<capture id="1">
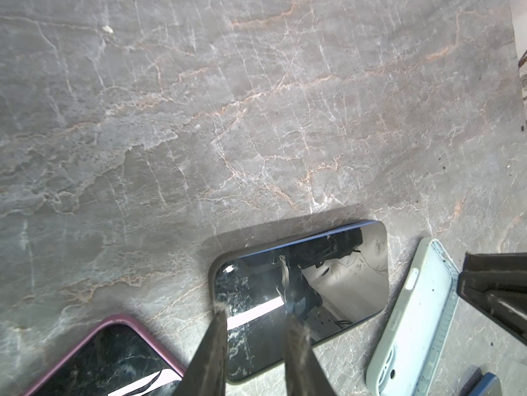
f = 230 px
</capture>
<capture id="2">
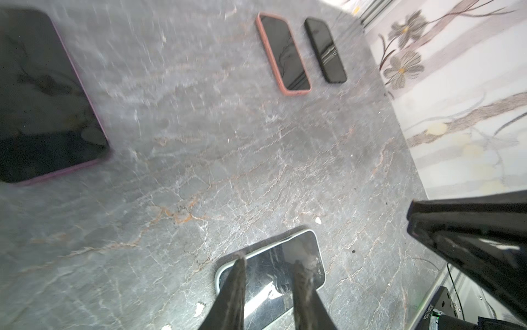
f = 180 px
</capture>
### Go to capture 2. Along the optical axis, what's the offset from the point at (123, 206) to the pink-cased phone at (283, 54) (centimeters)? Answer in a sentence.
Behind the point at (123, 206), at a greater camera distance, sits the pink-cased phone at (283, 54), by 16.1 cm.

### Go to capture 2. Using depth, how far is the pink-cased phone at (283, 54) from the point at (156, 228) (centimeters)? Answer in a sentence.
The distance separating the pink-cased phone at (283, 54) and the point at (156, 228) is roughly 32.2 cm.

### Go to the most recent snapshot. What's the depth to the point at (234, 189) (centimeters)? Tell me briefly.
The point at (234, 189) is at a depth of 23.6 cm.

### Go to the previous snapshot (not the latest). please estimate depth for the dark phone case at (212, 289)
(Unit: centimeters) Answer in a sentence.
The photo places the dark phone case at (212, 289) at a depth of 13.5 cm.

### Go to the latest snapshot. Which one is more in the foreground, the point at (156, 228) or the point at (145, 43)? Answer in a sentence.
Weighing the point at (156, 228) against the point at (145, 43) for camera distance, the nearer is the point at (156, 228).

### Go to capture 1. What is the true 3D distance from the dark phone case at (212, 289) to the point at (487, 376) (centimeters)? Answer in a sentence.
The distance separating the dark phone case at (212, 289) and the point at (487, 376) is roughly 35.0 cm.

